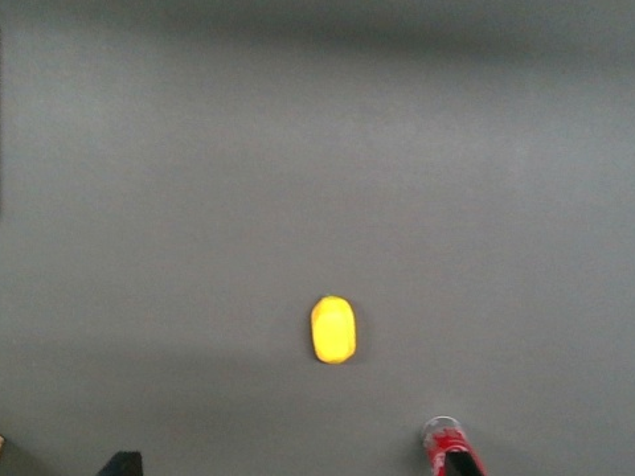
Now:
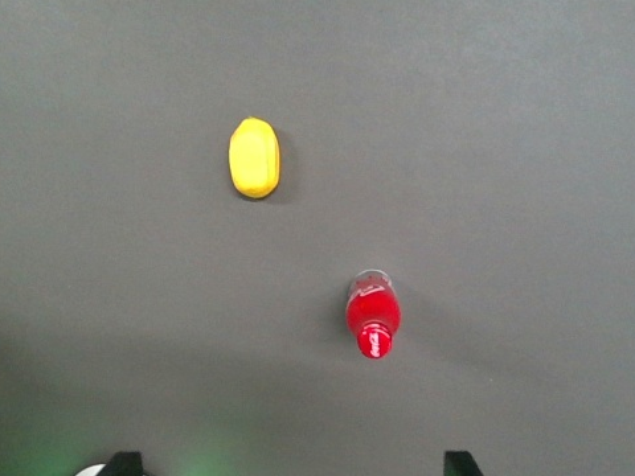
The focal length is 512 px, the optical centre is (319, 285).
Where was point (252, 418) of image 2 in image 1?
out of view
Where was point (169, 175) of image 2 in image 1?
[251, 344]
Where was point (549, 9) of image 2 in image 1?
[586, 186]
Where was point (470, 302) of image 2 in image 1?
[533, 438]
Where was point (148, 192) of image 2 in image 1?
[232, 361]
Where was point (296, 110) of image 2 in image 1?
[367, 282]
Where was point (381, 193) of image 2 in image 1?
[448, 349]
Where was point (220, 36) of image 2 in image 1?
[294, 222]
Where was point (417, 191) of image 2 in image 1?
[480, 345]
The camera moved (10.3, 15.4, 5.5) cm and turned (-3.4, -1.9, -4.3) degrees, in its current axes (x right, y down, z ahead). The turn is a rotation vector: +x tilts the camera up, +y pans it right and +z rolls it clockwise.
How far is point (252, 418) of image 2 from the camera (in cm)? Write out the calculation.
Match in image 1: out of view, so can't triangulate
Depth: about 63.0 cm
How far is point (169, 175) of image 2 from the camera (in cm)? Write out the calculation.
Match in image 1: (251, 344)
Lens distortion: small
Corrected for the turn = (251, 344) rotated by (3.4, 1.9, 4.3) degrees = (265, 309)
Parallax in y = 309 - 175 = 134 px
Pixels from centre = 309 - 285 = 24 px
Depth = (focal length * move down - pixels from centre * move ahead) / parallax = (512 * 15.4 - 24 * 5.5) / 134 = (7884.8 - 132) / 134 = 7752.8 / 134 = 57.9 cm
